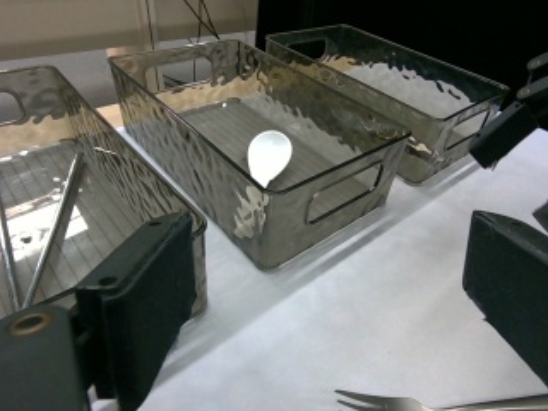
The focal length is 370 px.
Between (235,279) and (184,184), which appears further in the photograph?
(184,184)

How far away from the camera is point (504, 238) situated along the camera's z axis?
75 millimetres

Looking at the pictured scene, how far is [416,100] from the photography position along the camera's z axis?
0.49 meters

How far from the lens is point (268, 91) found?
0.43 metres

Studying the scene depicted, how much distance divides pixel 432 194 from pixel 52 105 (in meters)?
0.38

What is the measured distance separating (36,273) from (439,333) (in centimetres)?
27.5

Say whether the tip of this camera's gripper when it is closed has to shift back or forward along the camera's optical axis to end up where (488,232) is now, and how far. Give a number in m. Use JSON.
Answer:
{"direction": "back", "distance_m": 0.032}

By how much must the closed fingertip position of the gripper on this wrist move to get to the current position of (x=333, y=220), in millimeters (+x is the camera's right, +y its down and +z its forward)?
(29, 5, 183)

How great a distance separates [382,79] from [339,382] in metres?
0.43

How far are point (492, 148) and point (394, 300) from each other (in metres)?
0.12

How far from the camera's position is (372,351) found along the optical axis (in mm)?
232

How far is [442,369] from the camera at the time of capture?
22.5cm

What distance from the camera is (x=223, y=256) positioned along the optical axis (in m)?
0.29

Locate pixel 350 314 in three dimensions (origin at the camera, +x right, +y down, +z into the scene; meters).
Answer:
(0.053, 0.075, 0.253)

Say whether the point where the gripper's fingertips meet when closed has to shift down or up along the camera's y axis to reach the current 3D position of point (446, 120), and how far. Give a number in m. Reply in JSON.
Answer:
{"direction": "up", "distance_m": 0.083}

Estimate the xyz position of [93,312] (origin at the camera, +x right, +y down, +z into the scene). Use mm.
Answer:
(-32, 19, 68)

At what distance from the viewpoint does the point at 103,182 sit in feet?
1.11

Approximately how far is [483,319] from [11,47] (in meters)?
1.60

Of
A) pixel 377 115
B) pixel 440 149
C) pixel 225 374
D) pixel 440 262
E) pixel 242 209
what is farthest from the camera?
pixel 440 149

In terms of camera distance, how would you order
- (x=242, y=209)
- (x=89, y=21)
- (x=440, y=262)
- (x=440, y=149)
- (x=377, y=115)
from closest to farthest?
1. (x=242, y=209)
2. (x=440, y=262)
3. (x=377, y=115)
4. (x=440, y=149)
5. (x=89, y=21)

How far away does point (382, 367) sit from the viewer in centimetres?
22.5

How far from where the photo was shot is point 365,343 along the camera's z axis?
236mm

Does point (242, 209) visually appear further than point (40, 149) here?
No

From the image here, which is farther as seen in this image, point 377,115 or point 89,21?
point 89,21

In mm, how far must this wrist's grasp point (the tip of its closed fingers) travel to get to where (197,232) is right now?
108

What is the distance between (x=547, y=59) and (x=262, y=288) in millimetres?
235

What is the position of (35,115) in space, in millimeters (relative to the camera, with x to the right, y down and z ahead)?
(-221, -84, 359)
